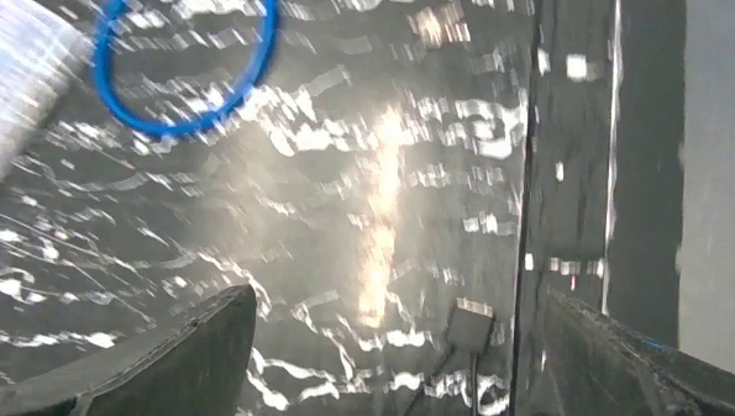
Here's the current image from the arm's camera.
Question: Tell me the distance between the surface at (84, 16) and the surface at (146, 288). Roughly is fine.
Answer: 11 inches.

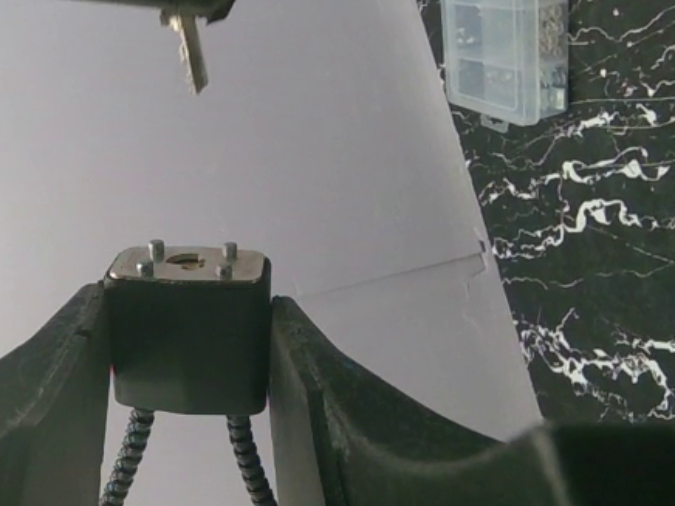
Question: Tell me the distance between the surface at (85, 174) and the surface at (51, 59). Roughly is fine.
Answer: 6 inches.

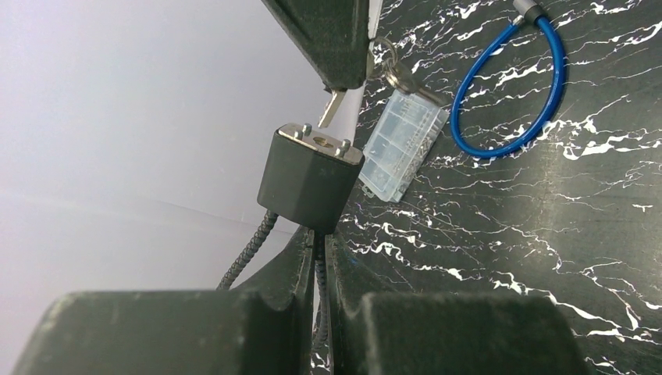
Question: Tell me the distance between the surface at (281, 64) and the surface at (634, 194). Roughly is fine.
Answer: 26 inches.

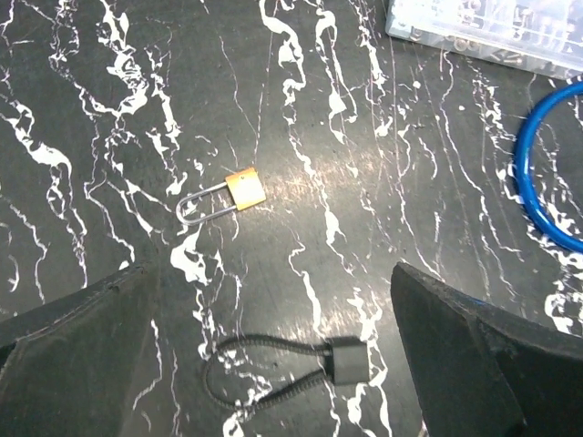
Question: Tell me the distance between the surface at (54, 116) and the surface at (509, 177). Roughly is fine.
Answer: 16 inches.

